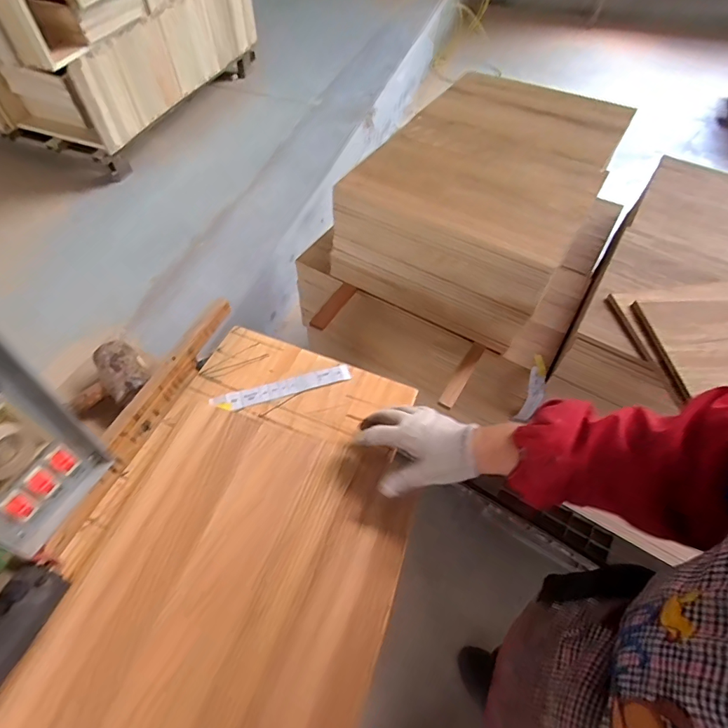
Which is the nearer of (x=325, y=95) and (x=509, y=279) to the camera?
(x=509, y=279)

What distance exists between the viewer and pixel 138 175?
1.641m

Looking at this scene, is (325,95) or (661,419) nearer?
(661,419)

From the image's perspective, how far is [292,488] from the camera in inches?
20.17

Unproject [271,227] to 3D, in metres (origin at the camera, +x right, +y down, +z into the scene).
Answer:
(-0.339, -0.494, 1.550)

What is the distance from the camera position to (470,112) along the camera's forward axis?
1.011 metres

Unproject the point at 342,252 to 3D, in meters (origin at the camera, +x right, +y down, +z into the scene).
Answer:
(-0.047, -0.237, 0.910)

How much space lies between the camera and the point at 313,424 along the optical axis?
1.955 feet

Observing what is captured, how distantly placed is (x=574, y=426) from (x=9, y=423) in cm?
44.4

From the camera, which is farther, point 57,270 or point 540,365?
point 57,270

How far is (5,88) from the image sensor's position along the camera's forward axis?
149.7 cm

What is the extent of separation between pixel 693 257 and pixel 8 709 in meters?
1.193

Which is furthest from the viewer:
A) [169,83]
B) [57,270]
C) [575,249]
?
[169,83]

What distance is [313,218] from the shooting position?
171.7cm

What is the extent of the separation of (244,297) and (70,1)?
960 mm

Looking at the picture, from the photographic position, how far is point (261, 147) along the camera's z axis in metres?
1.826

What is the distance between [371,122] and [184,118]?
84.4cm

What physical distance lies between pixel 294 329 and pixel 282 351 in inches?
38.15

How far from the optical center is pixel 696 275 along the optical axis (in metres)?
0.811

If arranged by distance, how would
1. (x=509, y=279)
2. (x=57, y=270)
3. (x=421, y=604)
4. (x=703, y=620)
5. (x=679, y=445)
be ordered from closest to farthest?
(x=703, y=620), (x=679, y=445), (x=509, y=279), (x=421, y=604), (x=57, y=270)

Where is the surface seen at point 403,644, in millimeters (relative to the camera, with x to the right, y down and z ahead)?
(110, 793, 1200)

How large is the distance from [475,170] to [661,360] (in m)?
0.476

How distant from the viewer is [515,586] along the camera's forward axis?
125.5 centimetres
